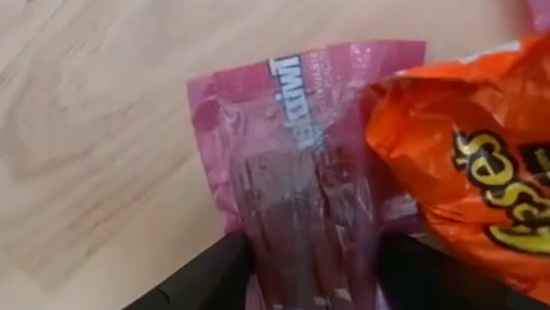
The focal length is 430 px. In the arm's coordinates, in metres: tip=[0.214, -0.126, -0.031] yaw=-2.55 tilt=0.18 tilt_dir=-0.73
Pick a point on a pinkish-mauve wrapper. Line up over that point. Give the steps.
Pinkish-mauve wrapper: pixel (304, 161)
Where the gripper would land: (314, 254)
Offset right in the image ≈ -0.003 m
Offset up in the image ≈ 0.026 m
Image right, in the arm's axes = (cos(yaw), sin(yaw)) = (cos(-2.55), sin(-2.55)) = (-0.830, -0.558)
Image up, in the arm's axes = (-sin(yaw), cos(yaw)) = (0.558, -0.830)
Move = offset right × image right + offset up × image up = -0.003 × (-0.830, -0.558) + 0.026 × (0.558, -0.830) = (0.017, -0.020) m
New position = tip + move = (0.214, -0.126) + (0.017, -0.020) = (0.231, -0.146) m
Distance to move = √(0.017² + (-0.020)²) = 0.026 m
Already lined up (within 0.02 m)? 0.026 ≥ 0.02, so no
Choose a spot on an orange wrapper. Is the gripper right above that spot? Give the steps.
Orange wrapper: pixel (524, 174)
Where the gripper would land: (314, 254)
Offset right in the image ≈ 0.035 m
Offset up in the image ≈ 0.026 m
Image right, in the arm's axes = (cos(yaw), sin(yaw)) = (cos(-2.55), sin(-2.55)) = (-0.830, -0.558)
Image up, in the arm's axes = (-sin(yaw), cos(yaw)) = (0.558, -0.830)
Move = offset right × image right + offset up × image up = 0.035 × (-0.830, -0.558) + 0.026 × (0.558, -0.830) = (-0.015, -0.041) m
New position = tip + move = (0.214, -0.126) + (-0.015, -0.041) = (0.199, -0.167) m
Distance to move = √((-0.015)² + (-0.041)²) = 0.044 m
Lined up (within 0.02 m)? 0.044 ≥ 0.02, so no
